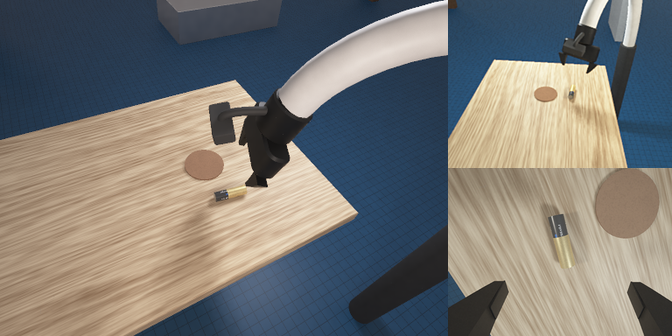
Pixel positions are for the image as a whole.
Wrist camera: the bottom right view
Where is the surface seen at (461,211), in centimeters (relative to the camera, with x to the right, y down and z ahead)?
(-12.2, -5.0, 19.6)

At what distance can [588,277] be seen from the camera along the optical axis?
21.6 centimetres

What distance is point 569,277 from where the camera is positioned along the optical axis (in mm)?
216

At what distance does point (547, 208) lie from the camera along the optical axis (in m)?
0.20

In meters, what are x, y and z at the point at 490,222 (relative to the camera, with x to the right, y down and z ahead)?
(-0.088, -0.039, 0.198)

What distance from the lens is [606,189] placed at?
0.18m

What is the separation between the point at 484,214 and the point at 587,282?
17.1 cm

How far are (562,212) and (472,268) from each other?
0.473 ft

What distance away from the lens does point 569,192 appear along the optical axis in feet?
0.62

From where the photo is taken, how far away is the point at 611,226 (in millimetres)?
196

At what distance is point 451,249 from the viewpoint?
206mm

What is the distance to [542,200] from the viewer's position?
0.631ft

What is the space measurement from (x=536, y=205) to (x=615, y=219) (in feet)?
0.36

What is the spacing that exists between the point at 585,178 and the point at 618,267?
0.446 feet

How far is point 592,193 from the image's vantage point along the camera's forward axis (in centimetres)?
19.0

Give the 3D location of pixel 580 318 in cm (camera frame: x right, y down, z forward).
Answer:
(3.4, 10.9, 23.1)
